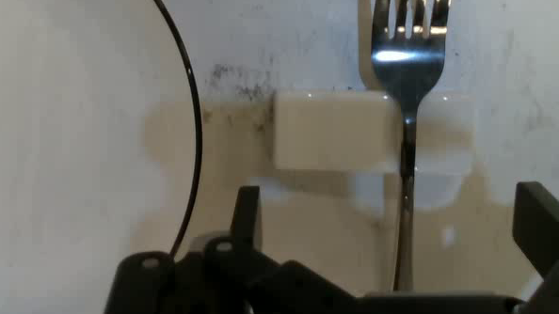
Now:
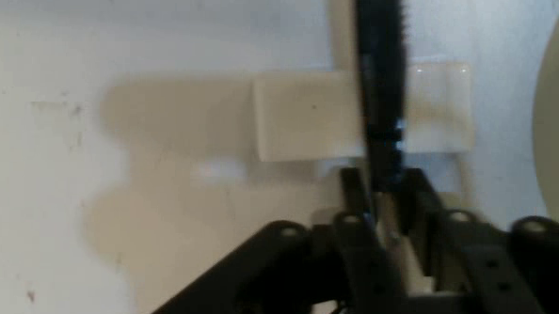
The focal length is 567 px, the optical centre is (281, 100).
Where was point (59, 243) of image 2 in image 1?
out of view
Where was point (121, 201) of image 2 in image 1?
out of view
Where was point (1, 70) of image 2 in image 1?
out of view
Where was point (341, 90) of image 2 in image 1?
out of view
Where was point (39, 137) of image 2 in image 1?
out of view
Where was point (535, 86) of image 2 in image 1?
out of view
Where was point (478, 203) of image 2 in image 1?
out of view
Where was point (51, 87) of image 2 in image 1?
out of view
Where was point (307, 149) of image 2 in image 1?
out of view
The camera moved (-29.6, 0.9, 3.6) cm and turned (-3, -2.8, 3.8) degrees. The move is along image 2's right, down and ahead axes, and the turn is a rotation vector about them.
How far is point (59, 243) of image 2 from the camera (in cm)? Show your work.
In image 1: out of view, so can't triangulate
Estimated depth: about 22.5 cm
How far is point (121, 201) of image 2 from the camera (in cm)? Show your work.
In image 1: out of view, so can't triangulate
Estimated depth: about 22.1 cm
